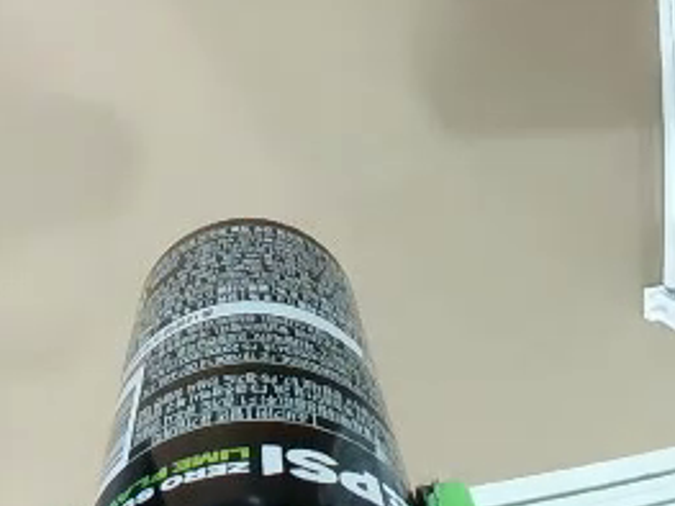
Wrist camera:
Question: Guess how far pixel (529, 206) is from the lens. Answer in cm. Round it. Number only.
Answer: 53

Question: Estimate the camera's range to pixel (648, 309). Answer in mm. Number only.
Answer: 553

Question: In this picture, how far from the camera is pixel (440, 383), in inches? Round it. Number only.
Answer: 22

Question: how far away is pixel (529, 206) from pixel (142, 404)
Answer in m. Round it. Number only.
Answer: 0.41

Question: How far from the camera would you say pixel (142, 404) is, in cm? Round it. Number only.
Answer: 15

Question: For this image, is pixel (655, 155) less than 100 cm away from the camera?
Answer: yes

